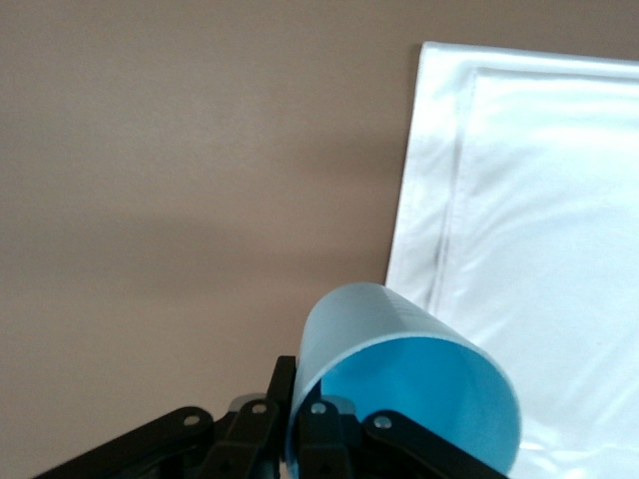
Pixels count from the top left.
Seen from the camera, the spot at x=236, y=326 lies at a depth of 0.354 m.
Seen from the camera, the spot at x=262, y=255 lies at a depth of 0.338 m.
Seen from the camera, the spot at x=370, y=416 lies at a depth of 0.114 m.
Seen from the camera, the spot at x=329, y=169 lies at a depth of 0.321 m.
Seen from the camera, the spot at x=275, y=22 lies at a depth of 0.293 m.
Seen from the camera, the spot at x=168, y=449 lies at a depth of 0.099 m.
